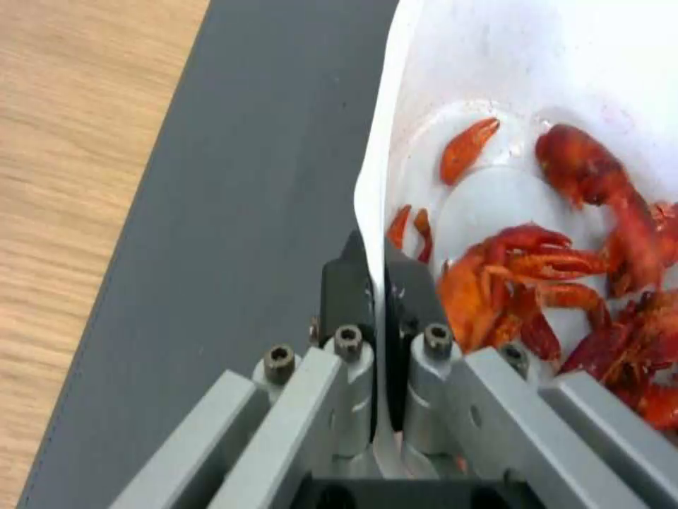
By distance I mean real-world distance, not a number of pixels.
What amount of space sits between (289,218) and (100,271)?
4.13 inches

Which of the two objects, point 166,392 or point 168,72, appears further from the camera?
point 168,72

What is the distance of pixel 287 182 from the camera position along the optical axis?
0.210m

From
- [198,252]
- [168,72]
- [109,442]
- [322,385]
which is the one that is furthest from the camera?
[168,72]

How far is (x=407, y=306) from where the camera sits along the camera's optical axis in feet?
0.347

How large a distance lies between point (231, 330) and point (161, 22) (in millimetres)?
181

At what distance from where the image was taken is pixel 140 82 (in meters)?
0.226

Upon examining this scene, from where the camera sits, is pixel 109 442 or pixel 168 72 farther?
pixel 168 72

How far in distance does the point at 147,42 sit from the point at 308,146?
12.9cm

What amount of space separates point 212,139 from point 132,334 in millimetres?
97

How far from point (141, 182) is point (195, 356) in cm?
8.8

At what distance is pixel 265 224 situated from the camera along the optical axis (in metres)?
0.201

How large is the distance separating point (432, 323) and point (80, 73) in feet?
0.837

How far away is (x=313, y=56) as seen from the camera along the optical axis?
0.244m

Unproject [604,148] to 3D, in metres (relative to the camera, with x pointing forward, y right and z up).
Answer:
(0.204, 0.160, 0.048)

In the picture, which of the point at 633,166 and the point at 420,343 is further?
the point at 633,166

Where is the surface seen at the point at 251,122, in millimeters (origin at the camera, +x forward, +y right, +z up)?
(222, -55, 64)

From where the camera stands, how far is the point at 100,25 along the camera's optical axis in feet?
0.780

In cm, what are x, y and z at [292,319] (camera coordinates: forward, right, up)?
(18.5, -2.5, -2.6)

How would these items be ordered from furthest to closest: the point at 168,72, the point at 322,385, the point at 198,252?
1. the point at 168,72
2. the point at 198,252
3. the point at 322,385

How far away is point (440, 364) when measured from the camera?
0.091 m

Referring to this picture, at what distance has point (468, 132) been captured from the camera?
0.687ft

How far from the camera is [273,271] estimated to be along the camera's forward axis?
0.193 metres
